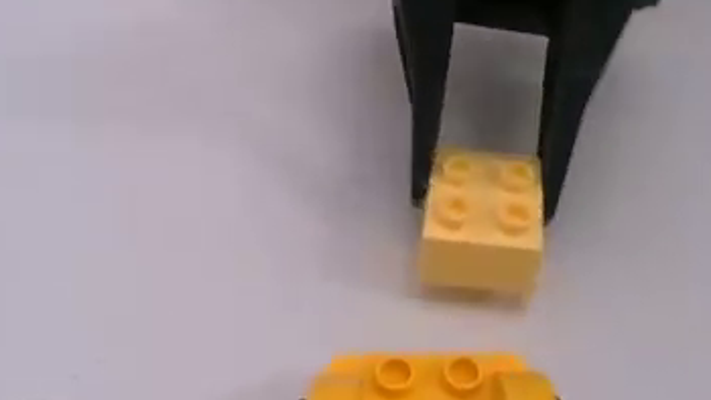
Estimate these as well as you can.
Operator: Should the block at (480, 238) be moved right or left so that it lands in the horizontal middle of the photo?
(1) right
(2) left
Robot: (2) left
Operator: Does the block at (480, 238) come in wider than 0.055 metres?
(1) Yes
(2) No
Robot: (2) No
